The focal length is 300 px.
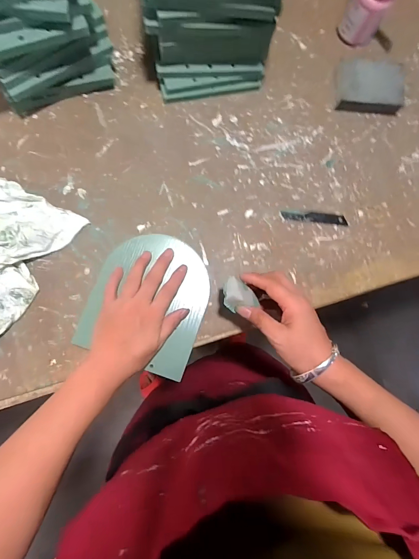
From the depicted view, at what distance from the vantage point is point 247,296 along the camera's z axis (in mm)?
361

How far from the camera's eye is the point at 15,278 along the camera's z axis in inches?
15.34

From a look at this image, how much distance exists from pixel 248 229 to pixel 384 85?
303mm

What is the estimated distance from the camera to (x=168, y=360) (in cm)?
39.2

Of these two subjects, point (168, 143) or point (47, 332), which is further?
point (168, 143)

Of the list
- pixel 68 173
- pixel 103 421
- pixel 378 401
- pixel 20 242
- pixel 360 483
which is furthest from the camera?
pixel 103 421

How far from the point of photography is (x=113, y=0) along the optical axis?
45.9 centimetres

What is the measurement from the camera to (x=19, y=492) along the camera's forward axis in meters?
0.25

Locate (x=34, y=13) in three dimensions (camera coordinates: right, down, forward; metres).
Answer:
(-0.187, -0.283, 0.324)

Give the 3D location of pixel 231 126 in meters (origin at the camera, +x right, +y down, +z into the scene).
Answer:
(0.032, -0.227, 0.452)

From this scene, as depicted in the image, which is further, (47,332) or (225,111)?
(225,111)

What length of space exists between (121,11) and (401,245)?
548 mm

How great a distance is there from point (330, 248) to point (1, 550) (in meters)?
0.47

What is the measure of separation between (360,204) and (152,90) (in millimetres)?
352

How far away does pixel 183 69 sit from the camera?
0.42m

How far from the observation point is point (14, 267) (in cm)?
39.3

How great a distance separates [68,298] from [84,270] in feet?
0.14

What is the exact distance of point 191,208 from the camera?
43.2 cm

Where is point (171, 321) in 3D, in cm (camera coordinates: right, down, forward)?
(-4.7, 5.2, 38.0)

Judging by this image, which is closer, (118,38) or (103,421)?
(118,38)

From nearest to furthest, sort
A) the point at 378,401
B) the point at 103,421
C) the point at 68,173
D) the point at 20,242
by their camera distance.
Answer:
1. the point at 378,401
2. the point at 20,242
3. the point at 68,173
4. the point at 103,421

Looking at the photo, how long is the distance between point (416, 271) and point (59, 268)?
515mm

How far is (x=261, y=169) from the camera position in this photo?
446 millimetres
